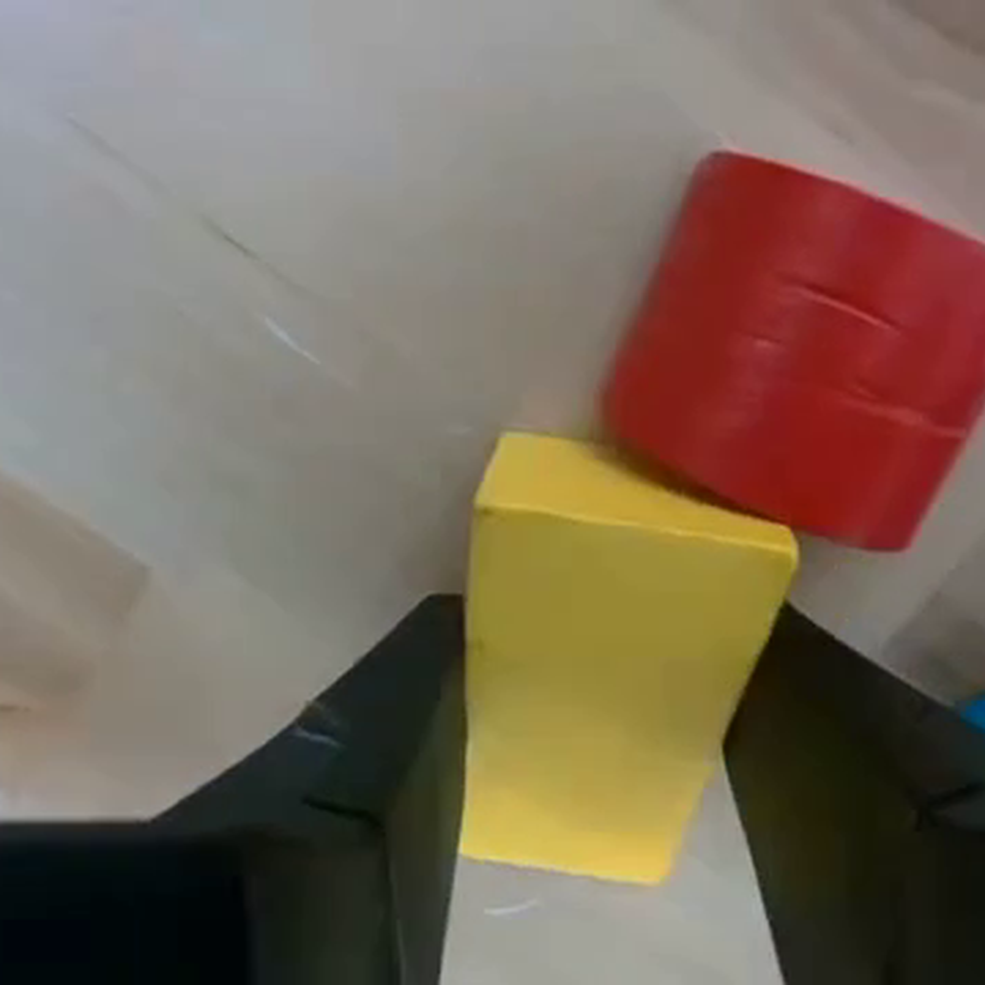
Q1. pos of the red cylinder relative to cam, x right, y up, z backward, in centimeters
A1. 2.7, 1.3, -7.8

